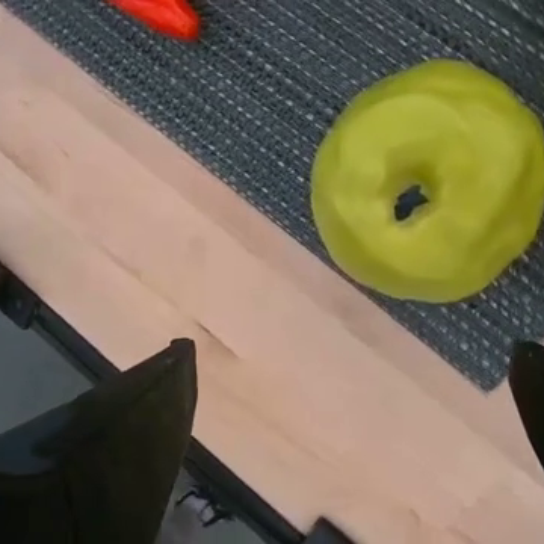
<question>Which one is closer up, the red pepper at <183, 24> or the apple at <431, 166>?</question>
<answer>The closer one is the apple.</answer>
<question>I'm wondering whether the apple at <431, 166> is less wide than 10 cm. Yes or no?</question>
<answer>Yes.</answer>
